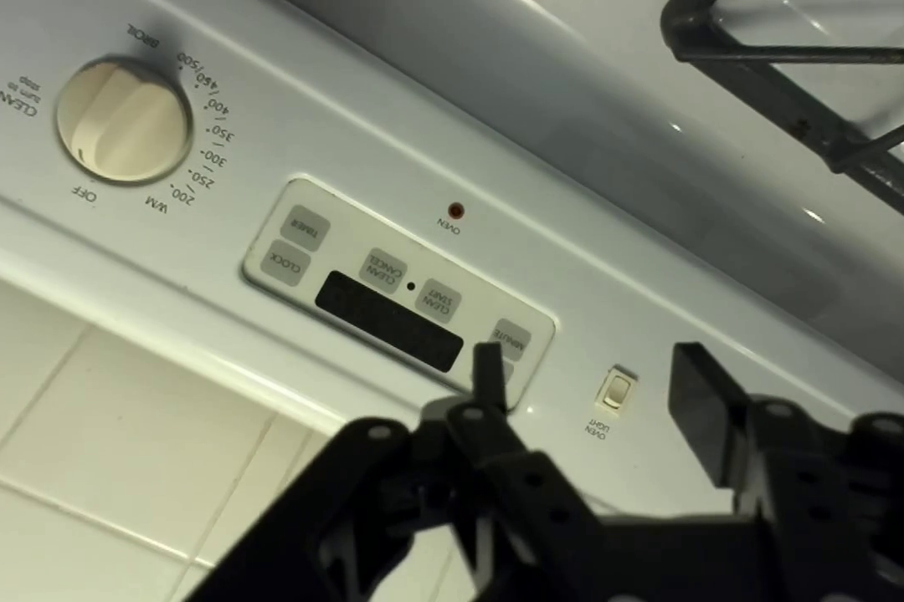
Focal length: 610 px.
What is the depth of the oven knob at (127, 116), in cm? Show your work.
Physical size ≈ 4.9 cm
Opposite edges: (84, 171), (160, 76)
Size in pixels = sqrt((160 - 84)^2 + (171 - 76)^2) = 122 px
Depth = focal length * physical size / size in pixels = 610 * 4.9 / 122 = 24.5 cm
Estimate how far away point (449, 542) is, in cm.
37.7
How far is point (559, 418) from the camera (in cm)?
30.5
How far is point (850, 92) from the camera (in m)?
0.35
